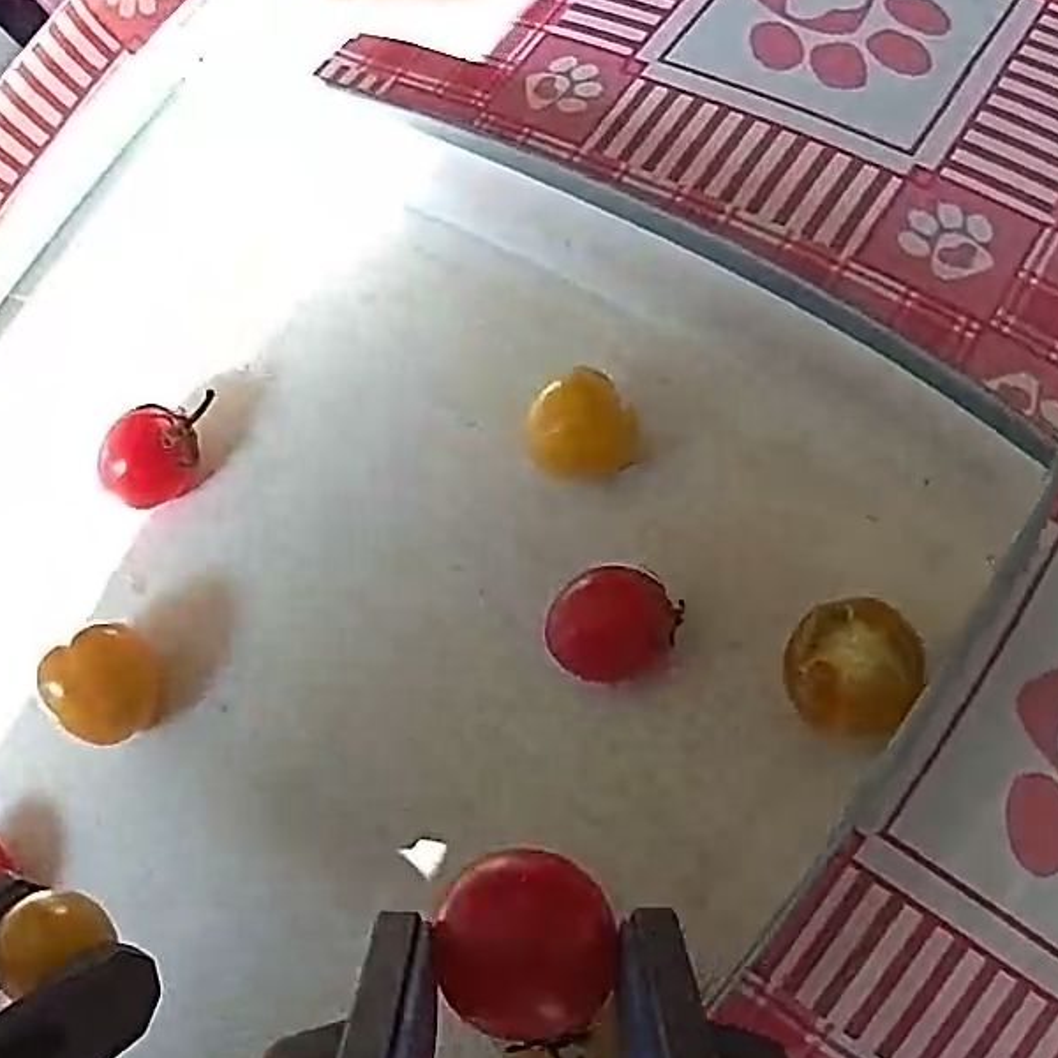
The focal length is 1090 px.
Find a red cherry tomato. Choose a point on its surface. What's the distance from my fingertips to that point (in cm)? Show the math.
Where the fingertips would meet: pixel (526, 974), depth: about 12.9 cm
Red cherry tomato: pixel (521, 938), depth: about 11.2 cm
Forward = object depth - fingertip depth = 11.2 - 12.9 = -1.7 cm
Right of the fingertips: about -0.1 cm
Down from the fingertips: about -0.9 cm
Straight-line distance = sqrt(forward^2 + right^2 + down^2) = sqrt((-1.7)^2 + (-0.1)^2 + (-0.9)^2) = 1.9 cm
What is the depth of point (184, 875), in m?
0.204
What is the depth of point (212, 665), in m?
0.212
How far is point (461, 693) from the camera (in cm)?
19.5
